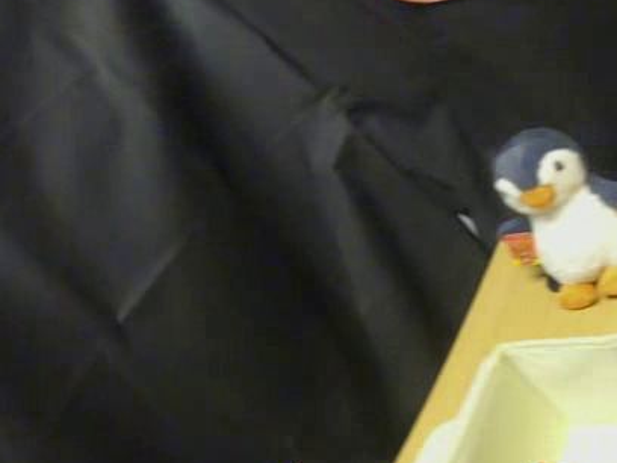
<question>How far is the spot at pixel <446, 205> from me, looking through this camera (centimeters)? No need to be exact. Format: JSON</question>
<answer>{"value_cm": 98}</answer>
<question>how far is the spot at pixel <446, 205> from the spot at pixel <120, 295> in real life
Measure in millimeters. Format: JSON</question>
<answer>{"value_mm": 648}</answer>
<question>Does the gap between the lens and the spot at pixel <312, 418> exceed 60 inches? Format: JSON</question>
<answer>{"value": false}</answer>
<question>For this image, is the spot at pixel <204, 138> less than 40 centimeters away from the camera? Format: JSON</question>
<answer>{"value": false}</answer>
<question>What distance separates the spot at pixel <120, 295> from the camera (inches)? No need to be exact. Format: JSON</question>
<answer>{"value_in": 28}</answer>
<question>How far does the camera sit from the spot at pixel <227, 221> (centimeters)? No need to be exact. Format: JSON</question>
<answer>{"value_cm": 83}</answer>
